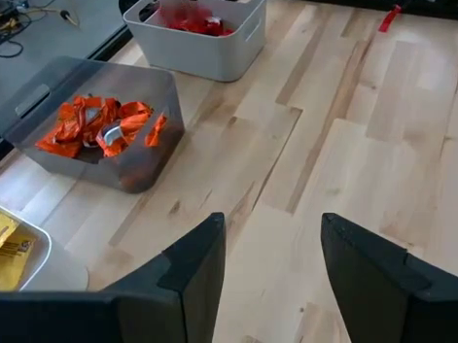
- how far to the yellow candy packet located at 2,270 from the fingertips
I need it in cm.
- 34.7 cm
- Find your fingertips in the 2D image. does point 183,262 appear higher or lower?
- lower
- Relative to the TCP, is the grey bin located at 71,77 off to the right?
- no
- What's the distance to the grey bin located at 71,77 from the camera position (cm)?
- 44.0 cm
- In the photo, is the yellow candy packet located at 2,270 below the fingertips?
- yes
